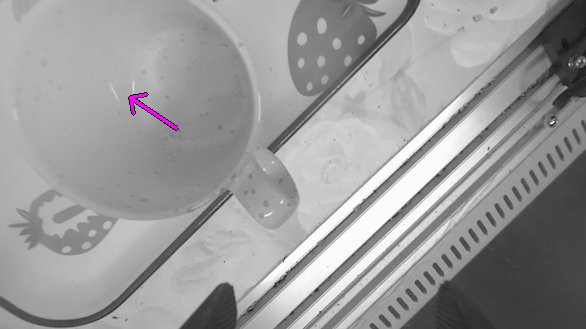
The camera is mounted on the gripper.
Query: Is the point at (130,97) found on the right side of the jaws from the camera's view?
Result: No
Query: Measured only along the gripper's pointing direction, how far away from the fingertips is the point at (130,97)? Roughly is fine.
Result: 12 cm
